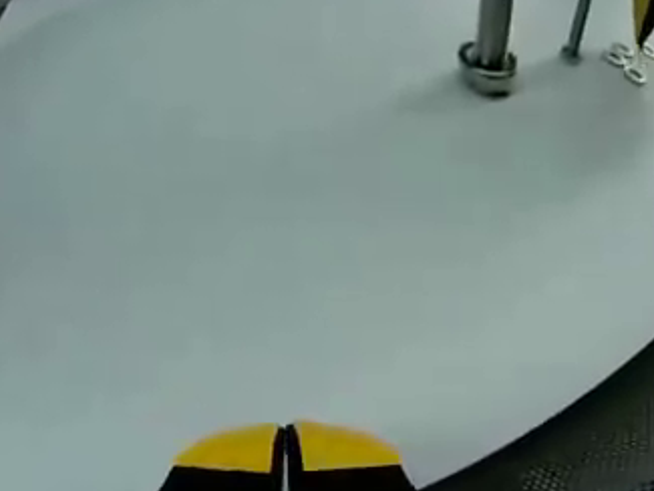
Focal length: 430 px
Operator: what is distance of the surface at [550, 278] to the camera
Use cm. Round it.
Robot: 17 cm
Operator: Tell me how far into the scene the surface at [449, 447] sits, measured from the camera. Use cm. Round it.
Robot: 14 cm
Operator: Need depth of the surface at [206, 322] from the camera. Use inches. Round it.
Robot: 7 in
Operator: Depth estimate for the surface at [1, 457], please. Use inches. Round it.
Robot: 6 in
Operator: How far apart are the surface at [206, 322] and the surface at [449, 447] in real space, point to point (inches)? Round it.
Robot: 4 in
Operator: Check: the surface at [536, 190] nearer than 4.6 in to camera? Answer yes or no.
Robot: No
